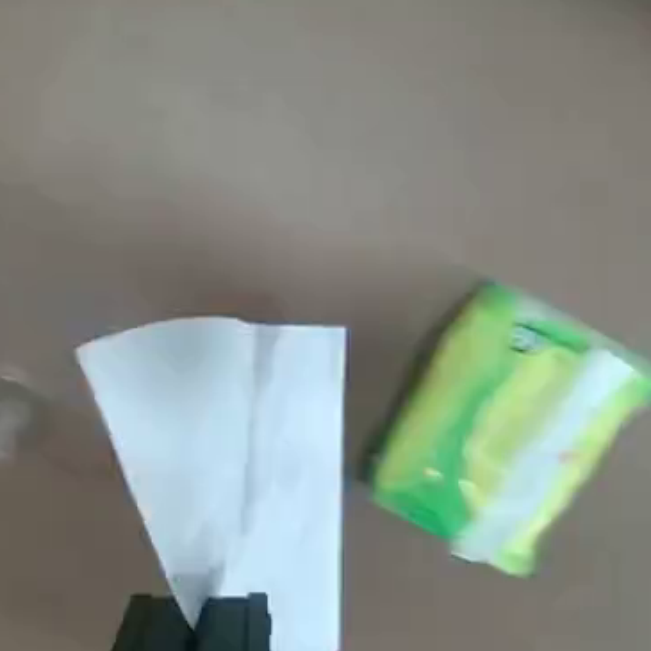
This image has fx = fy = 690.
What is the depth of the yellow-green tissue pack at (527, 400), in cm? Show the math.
True size ≈ 12.6 cm
Edge pixels: (437, 534), (579, 324)
Size in pixels = √((579 − 437)² + (534 − 324)²) = 254 px
Depth = focal length × true size ÷ size in pixels = 690 × 12.6 ÷ 254 = 34.2 cm
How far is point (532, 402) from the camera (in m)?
0.333
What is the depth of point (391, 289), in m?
0.384
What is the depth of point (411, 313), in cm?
38.8
